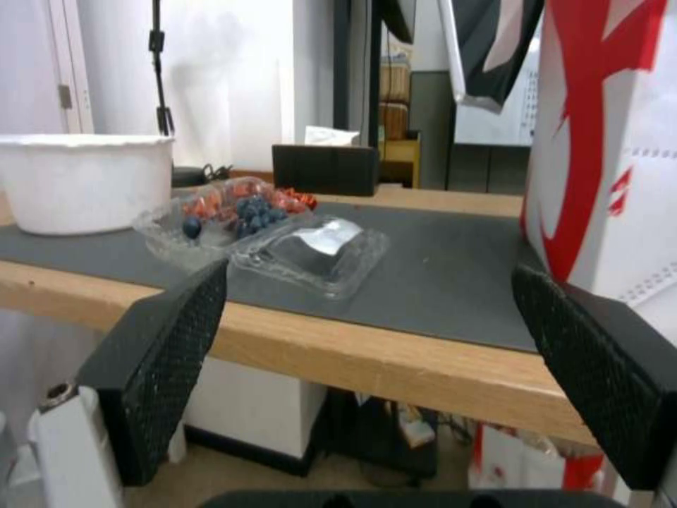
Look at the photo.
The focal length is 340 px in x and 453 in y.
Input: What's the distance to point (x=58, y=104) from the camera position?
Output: roughly 90.4 cm
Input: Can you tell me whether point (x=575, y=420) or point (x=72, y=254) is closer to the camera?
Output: point (x=575, y=420)
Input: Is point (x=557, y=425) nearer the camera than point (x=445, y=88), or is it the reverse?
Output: point (x=557, y=425)
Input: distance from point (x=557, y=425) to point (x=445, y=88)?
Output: roughly 275.3 cm
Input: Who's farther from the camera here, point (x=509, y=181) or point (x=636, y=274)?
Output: point (x=509, y=181)
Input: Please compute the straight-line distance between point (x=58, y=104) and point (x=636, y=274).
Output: roughly 120.3 cm
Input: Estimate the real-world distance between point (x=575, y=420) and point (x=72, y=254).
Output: roughly 48.1 cm
